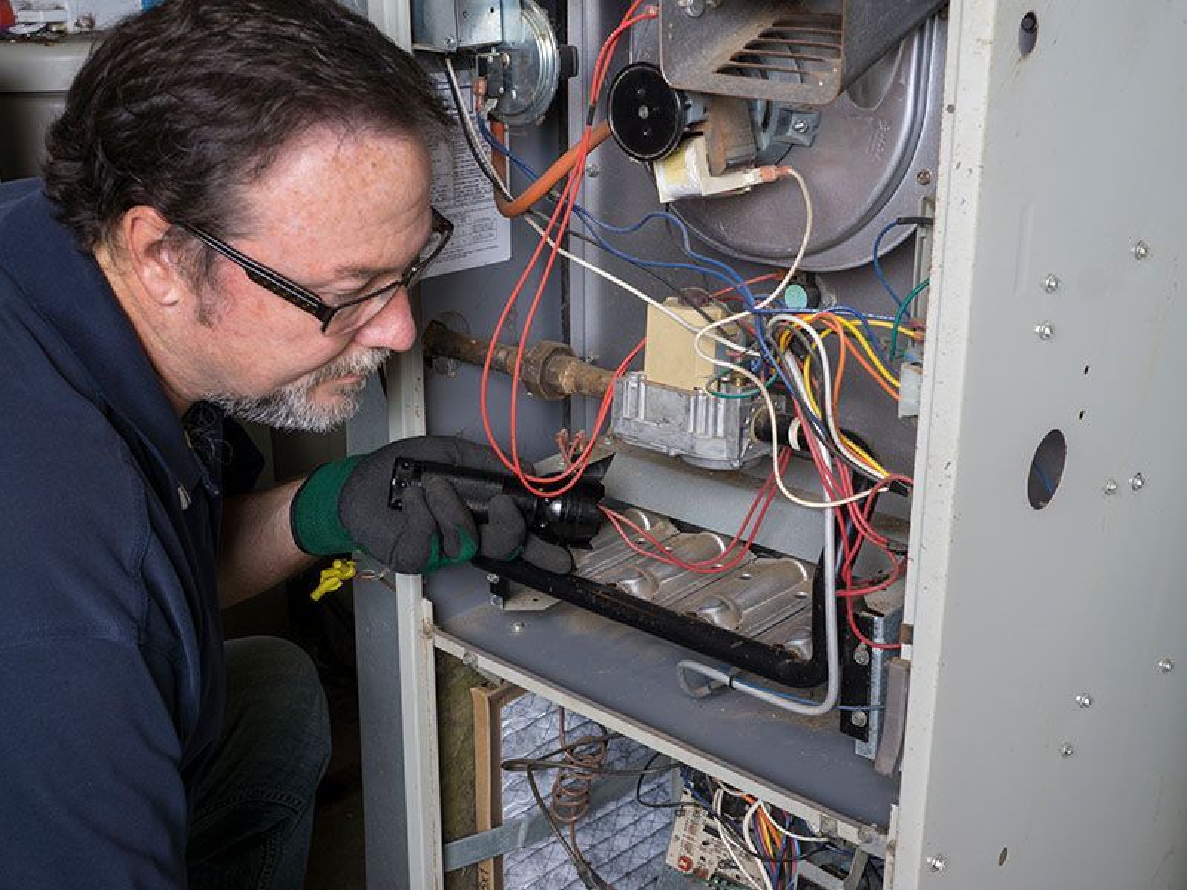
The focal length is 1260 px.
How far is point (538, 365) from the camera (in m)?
1.344
